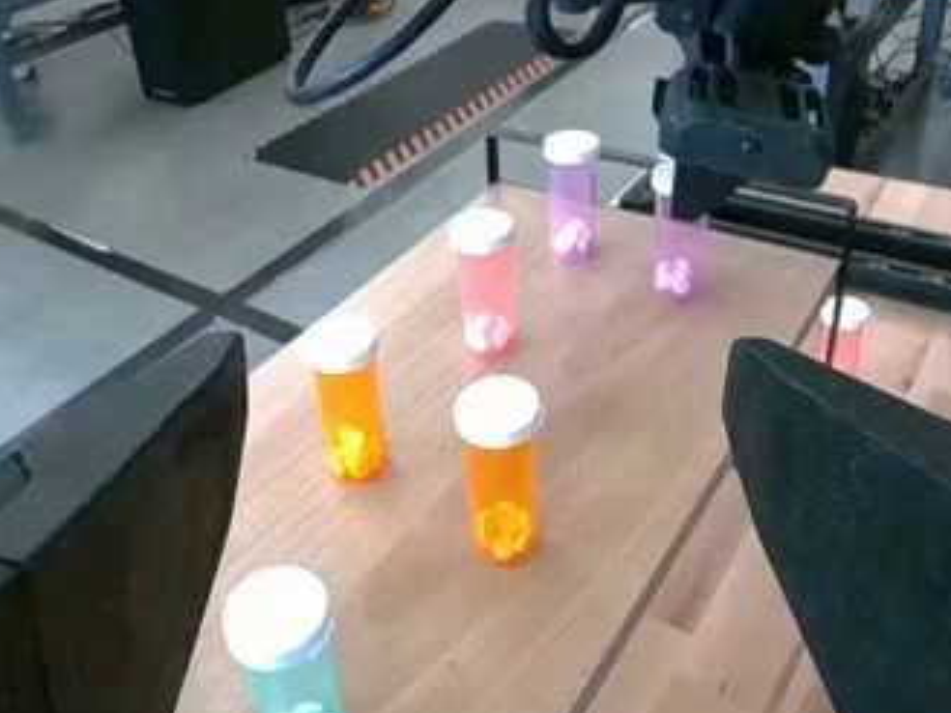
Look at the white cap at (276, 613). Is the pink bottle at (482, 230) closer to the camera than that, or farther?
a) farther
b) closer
a
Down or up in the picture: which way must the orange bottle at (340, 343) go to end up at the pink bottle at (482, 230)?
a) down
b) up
b
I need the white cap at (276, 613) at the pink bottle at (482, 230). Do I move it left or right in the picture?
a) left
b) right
b
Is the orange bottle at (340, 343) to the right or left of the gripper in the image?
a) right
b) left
b
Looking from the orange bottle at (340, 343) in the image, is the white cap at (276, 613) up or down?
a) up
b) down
b
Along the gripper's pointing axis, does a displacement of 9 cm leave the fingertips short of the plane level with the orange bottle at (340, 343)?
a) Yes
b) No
a
